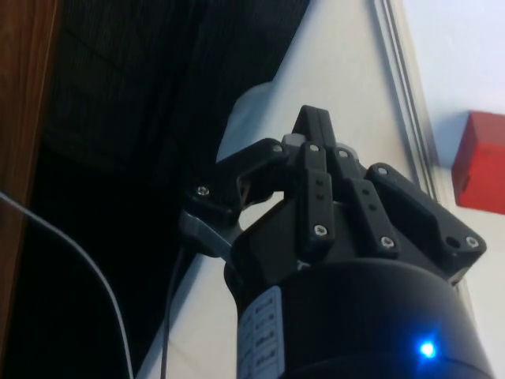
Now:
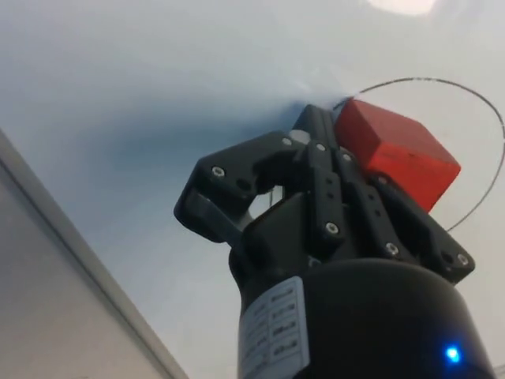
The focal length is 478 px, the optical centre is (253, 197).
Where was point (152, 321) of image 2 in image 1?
[480, 321]
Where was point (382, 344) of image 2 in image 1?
on the gripper
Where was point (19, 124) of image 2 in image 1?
[453, 154]
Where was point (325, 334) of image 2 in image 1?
on the gripper
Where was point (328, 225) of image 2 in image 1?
moved
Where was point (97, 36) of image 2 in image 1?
out of view
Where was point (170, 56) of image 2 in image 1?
out of view
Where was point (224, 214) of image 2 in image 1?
moved
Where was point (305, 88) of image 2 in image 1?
out of view
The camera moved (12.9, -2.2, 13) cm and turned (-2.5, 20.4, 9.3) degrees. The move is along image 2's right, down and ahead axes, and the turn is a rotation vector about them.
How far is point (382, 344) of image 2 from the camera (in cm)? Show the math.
Match in image 1: it moves with the camera, so can't triangulate
Estimated depth ≈ 10.1 cm
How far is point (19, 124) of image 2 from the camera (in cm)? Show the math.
Match in image 1: (453, 154)
Lens distortion: small
Without the rotation = (453, 154) rotated by (2.5, -20.4, -9.3) degrees = (263, 120)
Parallax in x = 263 - 19 = 244 px
Pixels from centre = 263 - 253 = 10 px
Depth = (focal length × move right - pixels from centre × move ahead) / parallax = (478 × 12.9 - 10 × 13) / 244 = (6166.2 - 130) / 244 = 6036.2 / 244 = 24.7 cm
